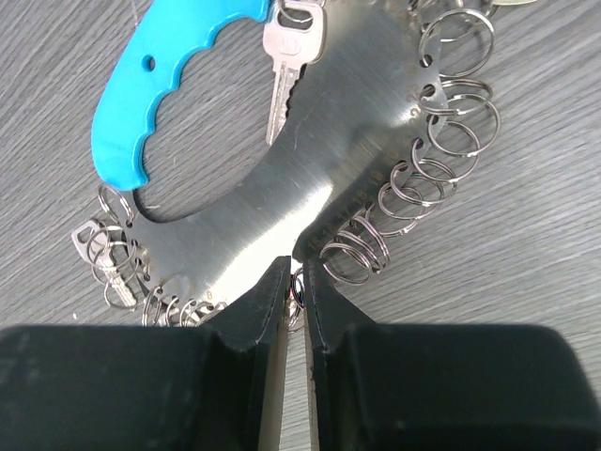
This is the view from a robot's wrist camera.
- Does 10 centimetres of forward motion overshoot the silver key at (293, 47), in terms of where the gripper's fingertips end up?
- Yes.
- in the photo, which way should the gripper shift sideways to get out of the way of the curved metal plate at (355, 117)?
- Left.
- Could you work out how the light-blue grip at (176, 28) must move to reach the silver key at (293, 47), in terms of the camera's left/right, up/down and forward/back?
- 4.7 centimetres right, then 1.2 centimetres down, then 0.8 centimetres back.
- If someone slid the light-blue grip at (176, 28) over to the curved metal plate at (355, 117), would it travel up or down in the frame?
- Down.
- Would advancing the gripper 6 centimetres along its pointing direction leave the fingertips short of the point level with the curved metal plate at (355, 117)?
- No.
